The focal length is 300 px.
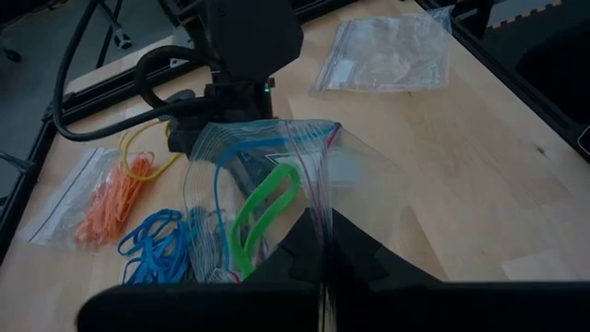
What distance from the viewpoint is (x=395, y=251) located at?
0.913ft

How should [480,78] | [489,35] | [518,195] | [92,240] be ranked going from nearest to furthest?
[518,195], [480,78], [92,240], [489,35]

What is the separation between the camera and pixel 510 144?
0.30 metres

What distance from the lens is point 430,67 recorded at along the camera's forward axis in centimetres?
38.8

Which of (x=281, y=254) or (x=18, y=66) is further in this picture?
(x=18, y=66)

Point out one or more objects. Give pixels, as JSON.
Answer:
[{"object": "clear plastic zip bag", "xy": [276, 199]}]

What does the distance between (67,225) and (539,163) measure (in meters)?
0.57

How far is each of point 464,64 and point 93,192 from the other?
53.5 centimetres

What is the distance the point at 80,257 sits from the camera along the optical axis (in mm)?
389

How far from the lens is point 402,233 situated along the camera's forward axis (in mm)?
285

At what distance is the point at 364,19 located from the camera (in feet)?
1.59

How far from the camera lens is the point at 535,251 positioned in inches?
9.65

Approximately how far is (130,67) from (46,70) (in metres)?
2.98

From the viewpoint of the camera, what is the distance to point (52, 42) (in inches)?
122.69

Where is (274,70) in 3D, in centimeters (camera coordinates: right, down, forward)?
(-1.7, -7.1, 21.7)

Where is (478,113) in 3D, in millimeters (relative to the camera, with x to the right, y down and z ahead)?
(204, -61, 333)

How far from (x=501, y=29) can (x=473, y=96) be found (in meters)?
1.33

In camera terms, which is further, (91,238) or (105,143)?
(105,143)
